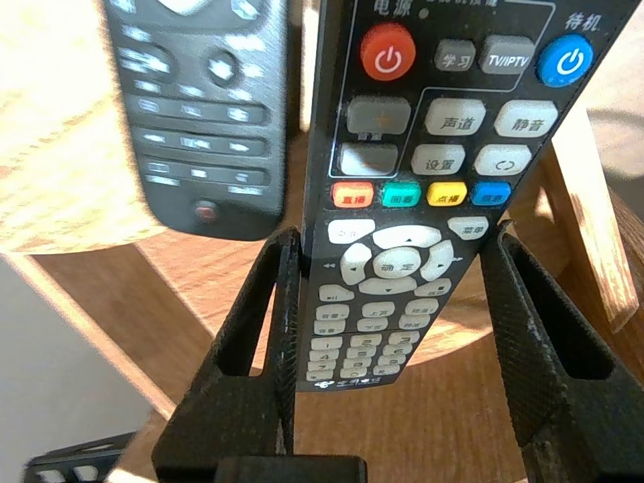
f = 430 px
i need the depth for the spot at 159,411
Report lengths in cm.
Around 28.6 cm.
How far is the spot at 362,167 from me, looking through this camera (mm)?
Around 85 mm.
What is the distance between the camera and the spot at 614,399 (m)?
Around 0.063 m.
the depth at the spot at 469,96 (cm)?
Around 7.5 cm.
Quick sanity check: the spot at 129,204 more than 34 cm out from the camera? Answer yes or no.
No.
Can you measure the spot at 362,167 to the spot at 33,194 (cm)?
Around 13.9 cm.
